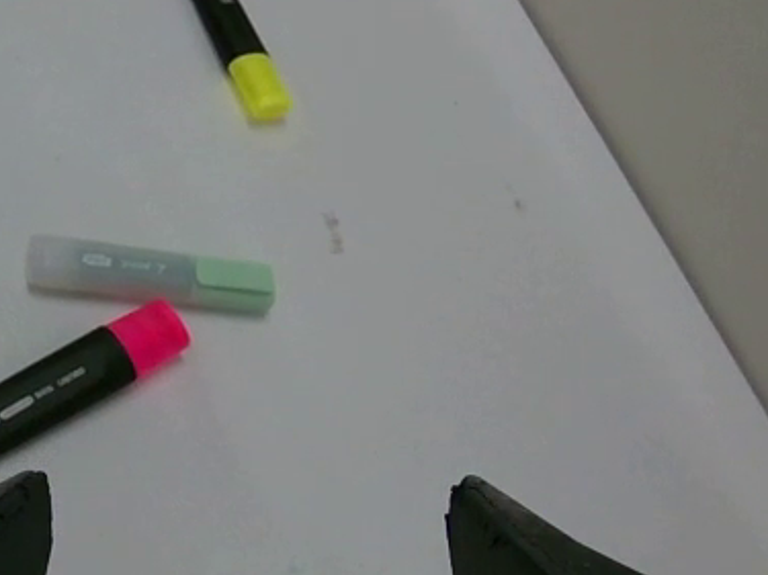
To bring the tool in line with the pink-capped black marker at (x=121, y=352), nudge it left.
In camera coordinates, the yellow-capped marker at (x=252, y=72) has a depth of 432 mm.
The approach depth from the fingertips to the pink-capped black marker at (x=121, y=352) is about 145 mm.
Relative to my fingers, the pale green marker at (x=80, y=267) is on my left.
The forward offset of the pale green marker at (x=80, y=267) from the gripper's fingertips along the approach axis is 181 mm.
